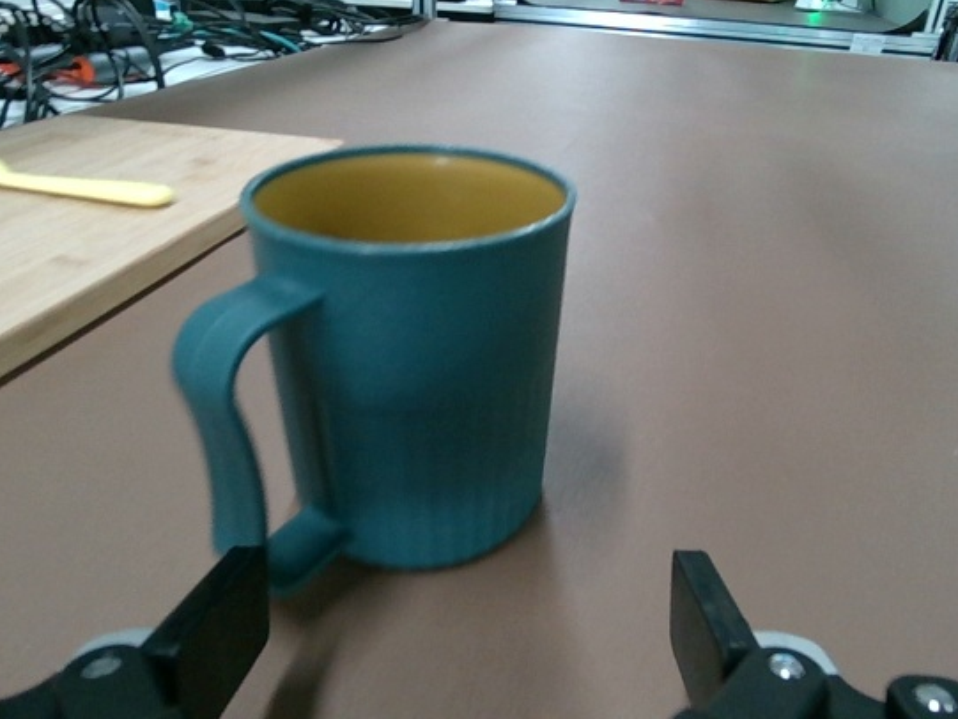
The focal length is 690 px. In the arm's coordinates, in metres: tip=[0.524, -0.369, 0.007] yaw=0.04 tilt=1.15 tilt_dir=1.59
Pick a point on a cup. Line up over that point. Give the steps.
Cup: pixel (401, 294)
Where the gripper would land: (472, 609)
Error right in the image ≈ -0.015 m
Error up in the image ≈ 0.015 m
Image right, in the arm's axes = (cos(yaw), sin(yaw)) = (cos(0.04), sin(0.04)) = (0.999, 0.040)
Image up, in the arm's axes = (-sin(yaw), cos(yaw)) = (-0.040, 0.999)
Move = error right · image right + error up · image up = -0.015 · (0.999, 0.040) + 0.015 · (-0.040, 0.999) = (-0.016, 0.014) m
Target = tip + move = (0.524, -0.369) + (-0.016, 0.014) = (0.508, -0.355) m
Distance to move = √((-0.016)² + 0.014²) = 0.021 m
Already lined up (within 0.02 m)? 0.021 ≥ 0.02, so no
